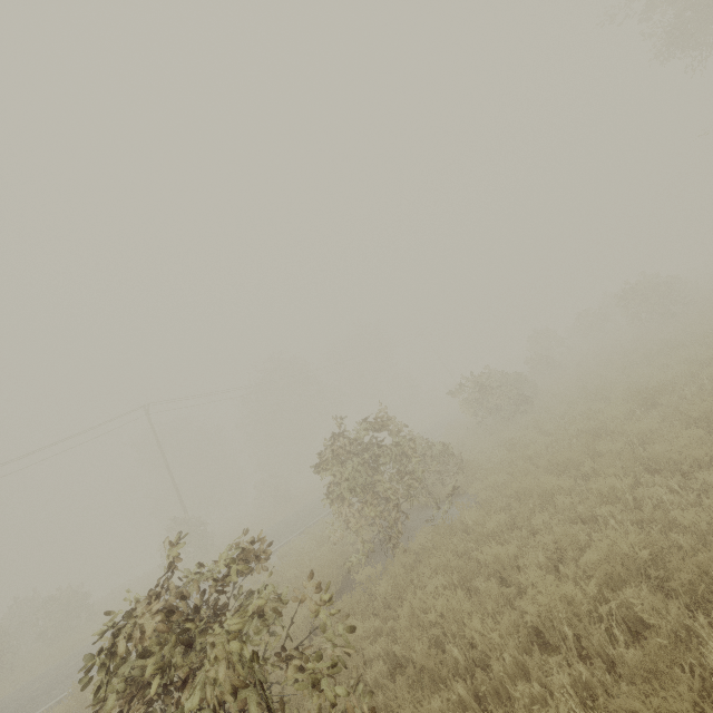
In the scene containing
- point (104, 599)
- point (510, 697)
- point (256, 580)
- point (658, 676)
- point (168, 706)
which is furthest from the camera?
point (104, 599)

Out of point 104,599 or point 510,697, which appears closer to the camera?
point 510,697

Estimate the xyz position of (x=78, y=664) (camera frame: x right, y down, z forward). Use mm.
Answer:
(-10197, 11300, 13078)

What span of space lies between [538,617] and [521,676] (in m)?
0.67

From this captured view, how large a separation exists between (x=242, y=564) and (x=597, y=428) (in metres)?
10.3

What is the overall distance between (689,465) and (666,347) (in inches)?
471

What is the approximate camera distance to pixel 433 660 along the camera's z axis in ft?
14.5

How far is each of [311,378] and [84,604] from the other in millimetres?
25653

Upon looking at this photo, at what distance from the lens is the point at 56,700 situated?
35.4 feet

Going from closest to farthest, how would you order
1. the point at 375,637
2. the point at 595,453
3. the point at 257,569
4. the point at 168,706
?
the point at 168,706 < the point at 257,569 < the point at 375,637 < the point at 595,453

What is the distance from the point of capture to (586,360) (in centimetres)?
2120

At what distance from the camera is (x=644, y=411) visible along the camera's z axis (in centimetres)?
977

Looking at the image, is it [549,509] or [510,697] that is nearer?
[510,697]

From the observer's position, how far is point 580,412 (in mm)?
12156

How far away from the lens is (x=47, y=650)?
2006 centimetres

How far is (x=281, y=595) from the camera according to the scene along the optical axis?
4.59 m

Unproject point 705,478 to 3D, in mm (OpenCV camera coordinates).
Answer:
(5205, 1818, 5312)

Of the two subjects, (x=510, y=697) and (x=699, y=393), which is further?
(x=699, y=393)
